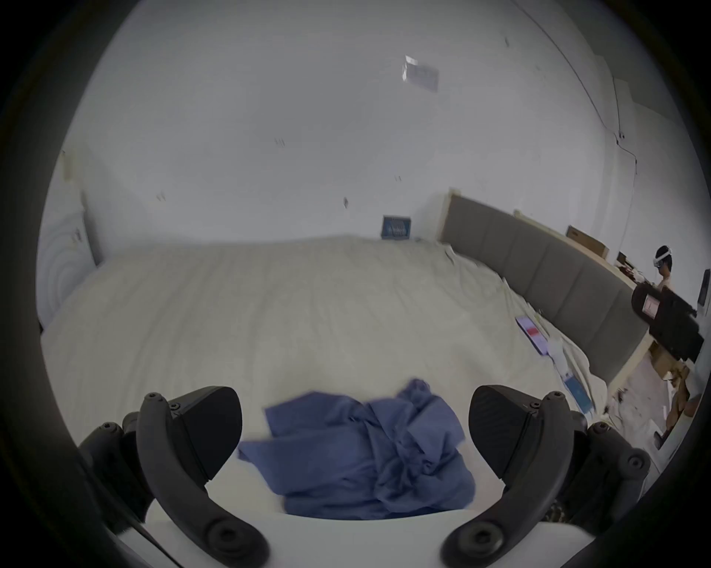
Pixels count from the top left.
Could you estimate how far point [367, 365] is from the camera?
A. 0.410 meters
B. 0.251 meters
A
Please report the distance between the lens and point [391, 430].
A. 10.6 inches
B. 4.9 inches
A
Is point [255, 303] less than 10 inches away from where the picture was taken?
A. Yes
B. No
B
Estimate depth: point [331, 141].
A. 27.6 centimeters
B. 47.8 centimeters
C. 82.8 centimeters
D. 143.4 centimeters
C
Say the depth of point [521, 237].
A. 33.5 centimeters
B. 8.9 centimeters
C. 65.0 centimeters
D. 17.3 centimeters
C
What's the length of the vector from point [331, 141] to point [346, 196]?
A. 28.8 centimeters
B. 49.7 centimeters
A
